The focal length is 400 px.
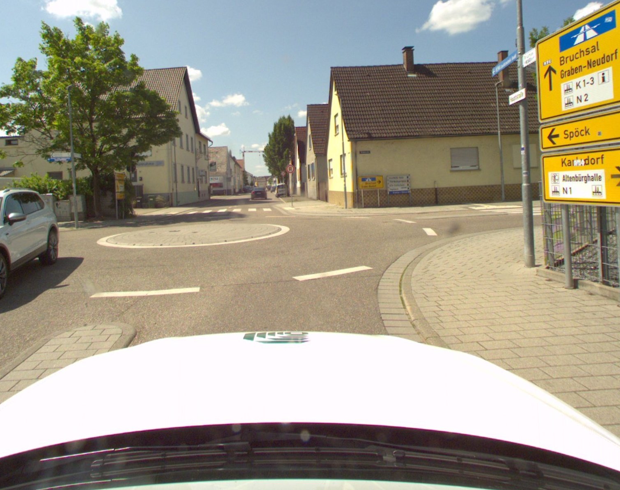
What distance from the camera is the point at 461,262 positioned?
288 inches

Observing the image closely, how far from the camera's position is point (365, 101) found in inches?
922

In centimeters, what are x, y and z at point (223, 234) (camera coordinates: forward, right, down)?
(1151, -257, -32)

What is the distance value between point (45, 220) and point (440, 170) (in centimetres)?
1993

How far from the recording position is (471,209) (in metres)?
19.4

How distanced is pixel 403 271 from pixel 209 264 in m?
3.60

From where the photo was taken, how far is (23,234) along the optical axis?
6.55m

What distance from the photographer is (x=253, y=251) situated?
8926 mm

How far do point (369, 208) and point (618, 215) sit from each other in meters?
11.9

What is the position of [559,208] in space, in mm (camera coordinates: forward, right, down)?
(6634, 3853, -603)

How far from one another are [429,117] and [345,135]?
4.92 metres

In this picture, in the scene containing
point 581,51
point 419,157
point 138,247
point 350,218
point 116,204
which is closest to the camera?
point 581,51

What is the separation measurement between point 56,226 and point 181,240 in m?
3.10

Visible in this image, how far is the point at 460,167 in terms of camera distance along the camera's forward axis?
23.0 metres

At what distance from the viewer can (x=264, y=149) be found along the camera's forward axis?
6004 centimetres

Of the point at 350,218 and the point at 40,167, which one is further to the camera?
the point at 40,167

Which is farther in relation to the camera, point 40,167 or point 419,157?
point 40,167

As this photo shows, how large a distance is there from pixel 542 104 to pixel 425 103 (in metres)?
19.4

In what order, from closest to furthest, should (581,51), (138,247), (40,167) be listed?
(581,51) → (138,247) → (40,167)

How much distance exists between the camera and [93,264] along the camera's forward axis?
800 centimetres

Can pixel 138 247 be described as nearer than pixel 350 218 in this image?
Yes

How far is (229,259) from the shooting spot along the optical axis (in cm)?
808

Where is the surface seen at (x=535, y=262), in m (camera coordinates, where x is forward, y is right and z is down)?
(7.02, 3.63, 0.23)
